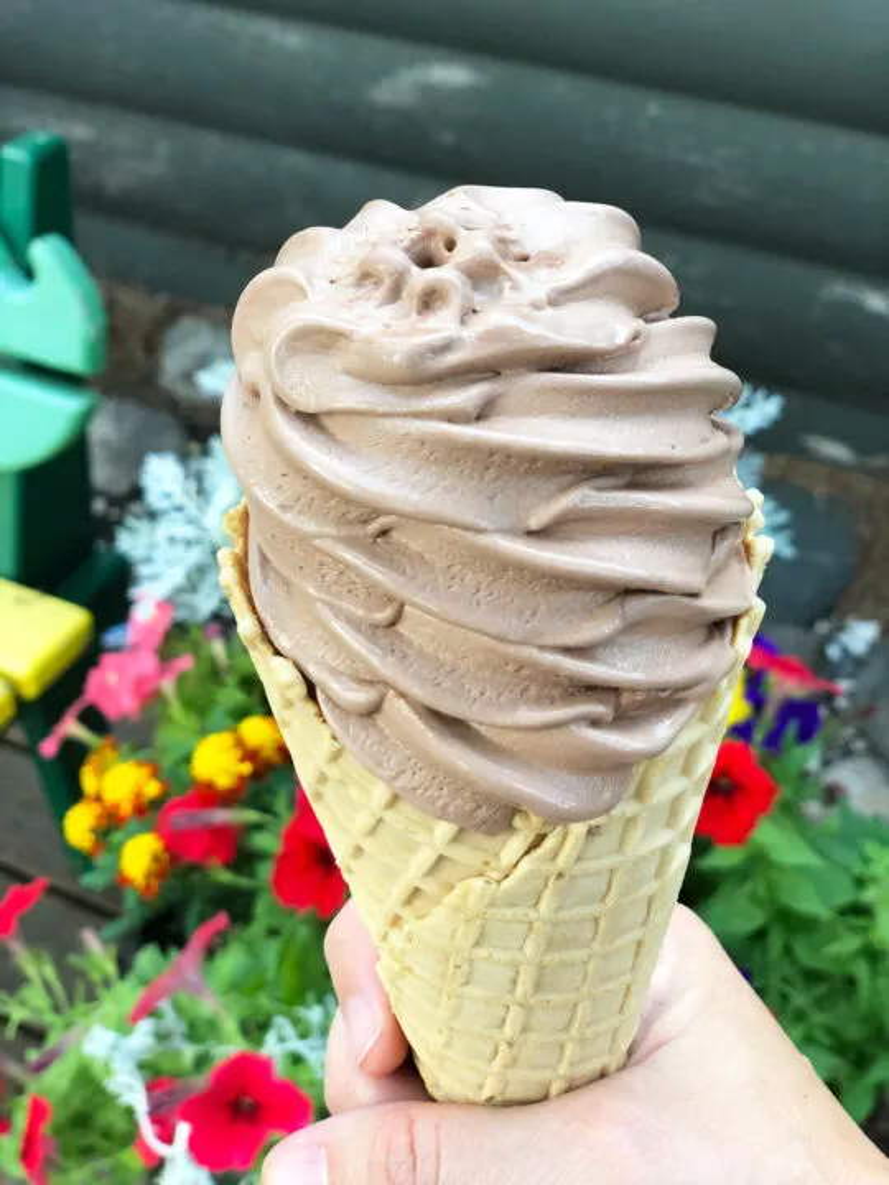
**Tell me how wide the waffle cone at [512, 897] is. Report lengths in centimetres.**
10.0 cm

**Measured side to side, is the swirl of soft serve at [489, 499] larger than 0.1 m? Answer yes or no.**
No

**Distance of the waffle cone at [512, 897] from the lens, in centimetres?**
28.9 cm

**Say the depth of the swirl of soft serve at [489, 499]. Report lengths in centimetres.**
27.1 cm

